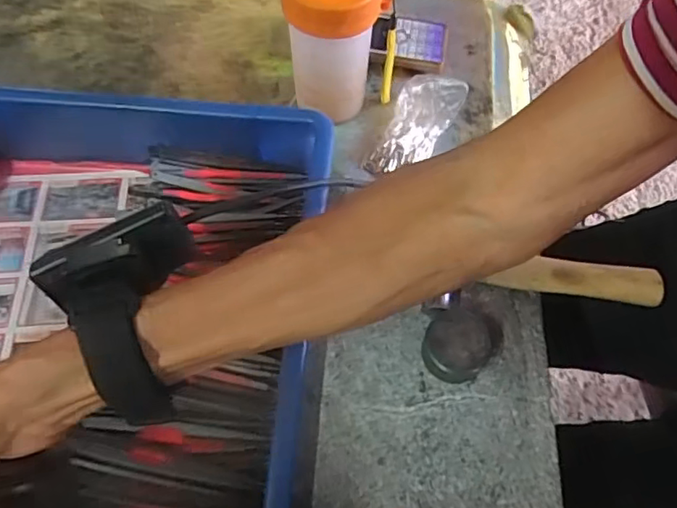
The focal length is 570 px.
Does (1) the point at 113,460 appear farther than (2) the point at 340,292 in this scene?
Yes

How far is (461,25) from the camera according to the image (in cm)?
53.9

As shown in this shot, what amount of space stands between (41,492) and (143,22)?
41.4 cm

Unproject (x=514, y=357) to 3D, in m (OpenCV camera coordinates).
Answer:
(0.106, 0.062, 0.339)

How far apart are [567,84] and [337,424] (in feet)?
0.700

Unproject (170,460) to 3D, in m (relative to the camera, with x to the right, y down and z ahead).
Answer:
(-0.091, 0.112, 0.328)

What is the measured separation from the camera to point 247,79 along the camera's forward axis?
51.0 centimetres

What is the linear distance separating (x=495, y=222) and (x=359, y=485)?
0.159 meters

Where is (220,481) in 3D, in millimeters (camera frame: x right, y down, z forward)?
(-64, 125, 330)

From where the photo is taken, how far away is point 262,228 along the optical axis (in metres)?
0.396

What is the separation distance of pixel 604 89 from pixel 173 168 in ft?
0.954

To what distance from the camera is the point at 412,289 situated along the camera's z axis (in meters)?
0.264

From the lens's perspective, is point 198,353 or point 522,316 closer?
point 198,353

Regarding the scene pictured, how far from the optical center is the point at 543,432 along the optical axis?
1.044 feet

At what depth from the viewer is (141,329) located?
0.826ft

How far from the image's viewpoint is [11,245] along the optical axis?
43.0cm

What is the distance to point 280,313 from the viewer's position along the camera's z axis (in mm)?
259

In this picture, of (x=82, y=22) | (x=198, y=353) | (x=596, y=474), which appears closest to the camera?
(x=198, y=353)

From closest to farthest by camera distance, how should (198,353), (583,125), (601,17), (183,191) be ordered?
1. (583,125)
2. (198,353)
3. (183,191)
4. (601,17)

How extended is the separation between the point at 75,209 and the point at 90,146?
0.049m

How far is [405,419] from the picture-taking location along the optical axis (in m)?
0.323

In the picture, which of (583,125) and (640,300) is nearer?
(583,125)

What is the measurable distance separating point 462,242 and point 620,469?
318 millimetres
